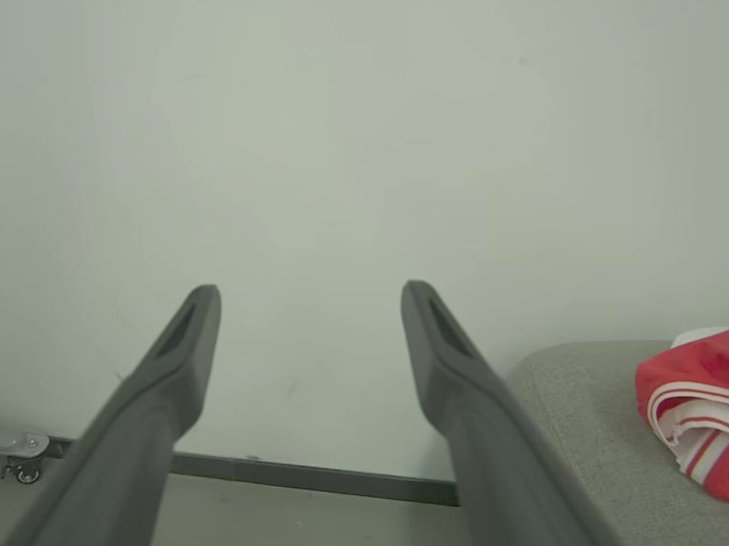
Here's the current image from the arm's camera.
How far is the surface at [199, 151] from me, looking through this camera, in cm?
51.0 cm
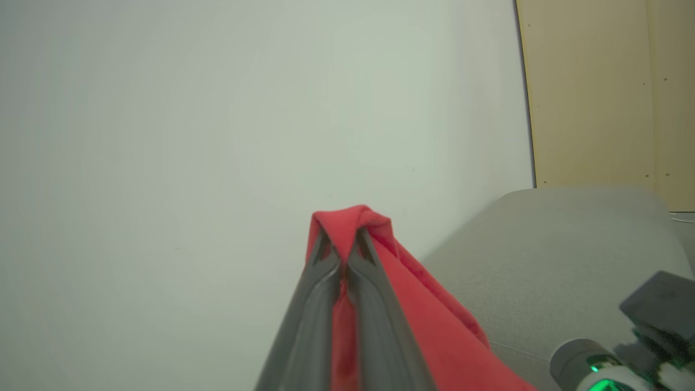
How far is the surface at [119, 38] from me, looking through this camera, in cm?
36.9 cm
